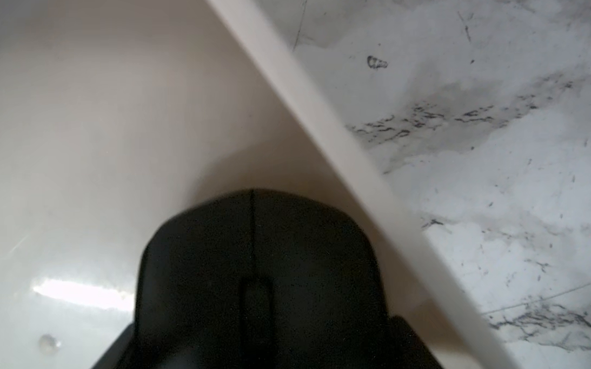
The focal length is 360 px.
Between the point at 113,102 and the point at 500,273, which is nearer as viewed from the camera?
the point at 113,102

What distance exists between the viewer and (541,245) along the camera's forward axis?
17.4 centimetres

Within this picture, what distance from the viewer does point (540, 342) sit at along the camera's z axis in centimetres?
18.6

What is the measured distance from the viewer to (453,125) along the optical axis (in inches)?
6.29

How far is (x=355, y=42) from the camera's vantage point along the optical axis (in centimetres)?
15.0

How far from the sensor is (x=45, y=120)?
0.082 m

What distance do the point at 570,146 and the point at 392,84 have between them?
7.8 centimetres

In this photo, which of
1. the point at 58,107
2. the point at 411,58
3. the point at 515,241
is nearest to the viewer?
the point at 58,107

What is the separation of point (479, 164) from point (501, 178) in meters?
0.011

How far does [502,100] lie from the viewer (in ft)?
0.516

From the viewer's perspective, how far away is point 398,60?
5.98 inches

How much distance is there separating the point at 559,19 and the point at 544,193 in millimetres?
67

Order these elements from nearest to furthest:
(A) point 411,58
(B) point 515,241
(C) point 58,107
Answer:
(C) point 58,107 < (A) point 411,58 < (B) point 515,241

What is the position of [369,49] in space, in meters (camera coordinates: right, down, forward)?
(0.030, -0.053, 0.151)

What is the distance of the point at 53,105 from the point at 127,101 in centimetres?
1.8

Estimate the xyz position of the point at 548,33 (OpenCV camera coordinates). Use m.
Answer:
(0.100, -0.057, 0.151)

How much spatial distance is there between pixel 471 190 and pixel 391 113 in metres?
0.047

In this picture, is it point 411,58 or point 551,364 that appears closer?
point 411,58

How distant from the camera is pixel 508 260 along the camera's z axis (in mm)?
175

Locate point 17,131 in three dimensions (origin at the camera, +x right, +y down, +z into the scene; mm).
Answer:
(-68, -12, 81)

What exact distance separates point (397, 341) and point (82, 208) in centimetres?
8.2

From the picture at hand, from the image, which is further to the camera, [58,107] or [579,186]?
[579,186]

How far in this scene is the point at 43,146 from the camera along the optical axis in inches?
3.28
